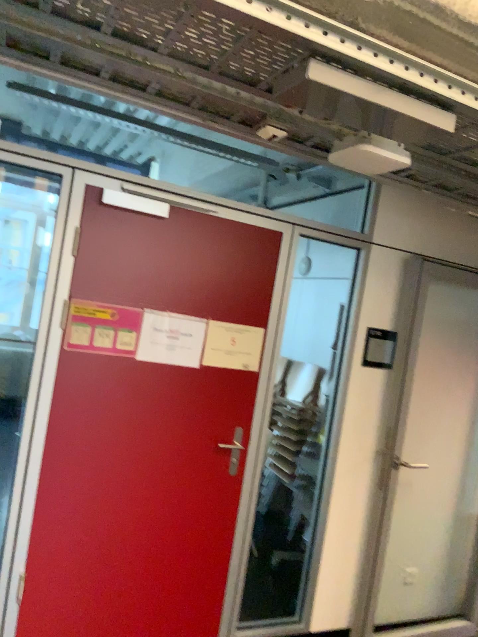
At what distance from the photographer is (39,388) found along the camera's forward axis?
2146 millimetres

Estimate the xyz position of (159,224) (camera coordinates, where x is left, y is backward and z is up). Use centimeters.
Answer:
(34, -231, 38)

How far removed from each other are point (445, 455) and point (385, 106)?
2.33 metres

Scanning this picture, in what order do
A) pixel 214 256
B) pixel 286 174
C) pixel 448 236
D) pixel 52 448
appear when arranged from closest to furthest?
pixel 52 448
pixel 214 256
pixel 448 236
pixel 286 174

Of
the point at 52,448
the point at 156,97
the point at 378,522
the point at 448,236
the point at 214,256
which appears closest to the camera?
the point at 156,97

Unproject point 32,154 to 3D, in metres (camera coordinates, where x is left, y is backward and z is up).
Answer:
(0.82, -2.12, 0.63)

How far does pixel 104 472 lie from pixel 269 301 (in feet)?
3.50

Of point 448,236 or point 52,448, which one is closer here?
point 52,448

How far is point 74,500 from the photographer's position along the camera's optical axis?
2227 millimetres

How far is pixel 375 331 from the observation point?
110 inches

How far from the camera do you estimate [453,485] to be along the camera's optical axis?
10.2 feet

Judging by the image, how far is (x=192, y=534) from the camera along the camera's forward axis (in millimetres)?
2457

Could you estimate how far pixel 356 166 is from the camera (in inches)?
71.8

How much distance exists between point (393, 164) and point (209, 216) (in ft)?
2.99

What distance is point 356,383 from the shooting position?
2.79 metres

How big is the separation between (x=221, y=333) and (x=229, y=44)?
1.39m

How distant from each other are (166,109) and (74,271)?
2.56 ft

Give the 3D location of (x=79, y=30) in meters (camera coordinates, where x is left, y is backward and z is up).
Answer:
(0.41, -1.36, 0.72)

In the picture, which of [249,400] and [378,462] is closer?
[249,400]

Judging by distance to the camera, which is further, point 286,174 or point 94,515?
point 286,174

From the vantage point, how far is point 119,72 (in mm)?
1562

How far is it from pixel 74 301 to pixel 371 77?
143cm

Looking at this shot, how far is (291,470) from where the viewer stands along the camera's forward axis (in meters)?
4.40
